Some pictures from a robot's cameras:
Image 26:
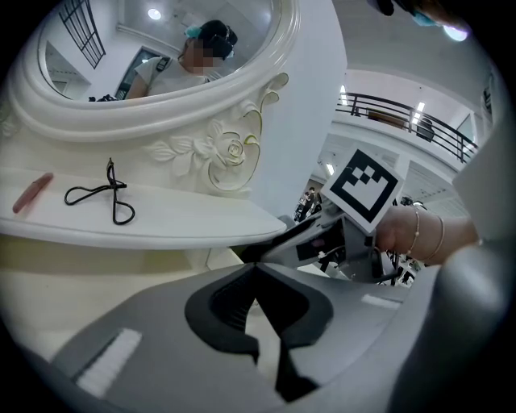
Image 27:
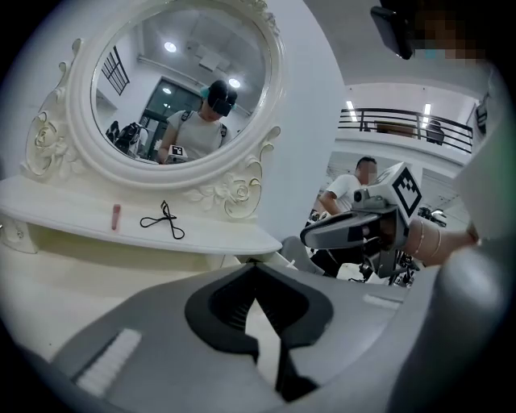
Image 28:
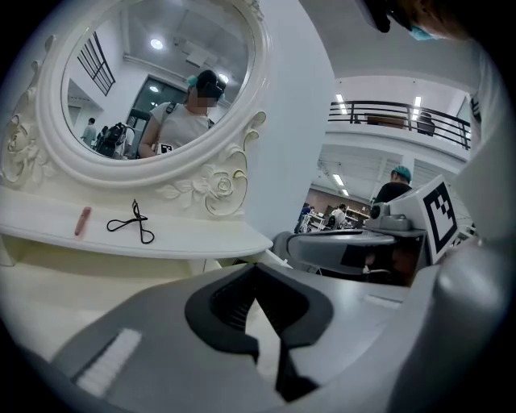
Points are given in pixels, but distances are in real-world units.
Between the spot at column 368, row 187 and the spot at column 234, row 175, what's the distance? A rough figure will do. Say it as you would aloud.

four hundred fifty-seven centimetres

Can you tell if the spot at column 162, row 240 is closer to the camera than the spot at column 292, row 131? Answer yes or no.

yes

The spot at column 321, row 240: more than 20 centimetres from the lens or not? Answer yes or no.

no

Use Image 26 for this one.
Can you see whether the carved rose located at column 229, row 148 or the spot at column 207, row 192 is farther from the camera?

the spot at column 207, row 192

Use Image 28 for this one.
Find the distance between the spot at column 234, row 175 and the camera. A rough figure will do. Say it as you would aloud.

thirty-one centimetres

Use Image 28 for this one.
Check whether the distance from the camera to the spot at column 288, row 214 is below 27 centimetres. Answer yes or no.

no

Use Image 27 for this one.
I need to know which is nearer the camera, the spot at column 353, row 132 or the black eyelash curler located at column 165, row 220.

the black eyelash curler located at column 165, row 220

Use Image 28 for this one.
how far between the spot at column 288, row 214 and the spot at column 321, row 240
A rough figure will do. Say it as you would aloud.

fifty-five centimetres

